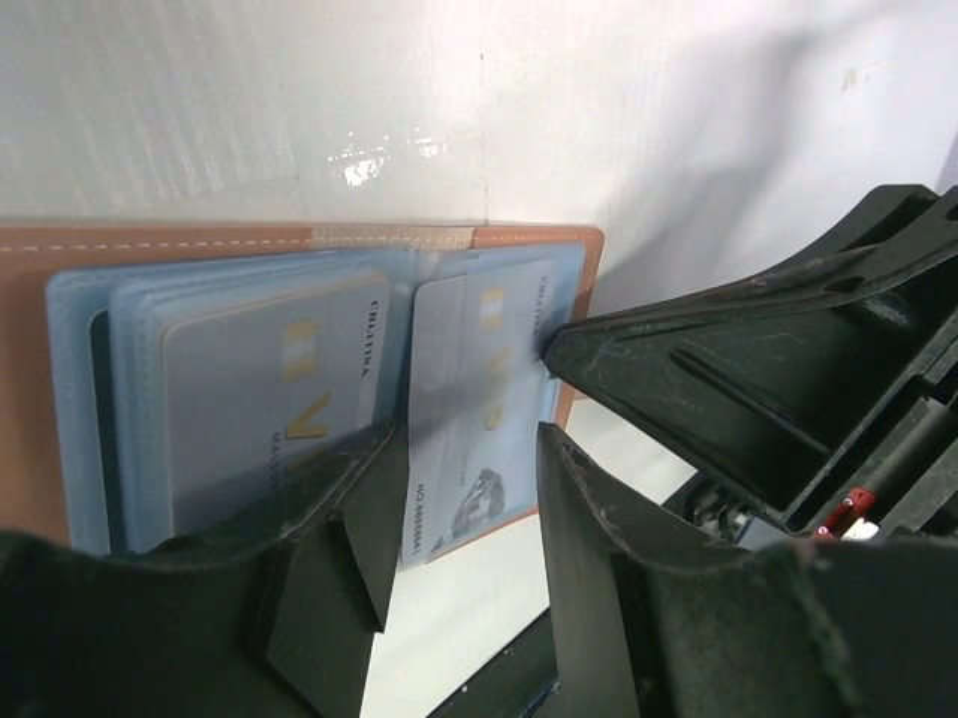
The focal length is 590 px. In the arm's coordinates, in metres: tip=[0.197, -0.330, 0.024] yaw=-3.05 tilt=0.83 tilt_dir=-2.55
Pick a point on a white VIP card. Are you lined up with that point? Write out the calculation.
White VIP card: pixel (476, 373)
Going straight down, the gripper lands at: (439, 409)
Error right in the image ~ 0.014 m
Error up in the image ~ 0.006 m
Image right, in the arm's axes = (cos(yaw), sin(yaw)) = (cos(-3.05), sin(-3.05)) = (-0.996, -0.091)
Image up, in the arm's axes = (-sin(yaw), cos(yaw)) = (0.091, -0.996)
Move = error right * image right + error up * image up = 0.014 * (-0.996, -0.091) + 0.006 * (0.091, -0.996) = (-0.013, -0.007) m
Goal = tip + move = (0.197, -0.330) + (-0.013, -0.007) = (0.184, -0.337) m
Length of the move = sqrt((-0.013)**2 + (-0.007)**2) = 0.015 m
Lined up (within 0.02 m)? 0.015 < 0.02, so yes
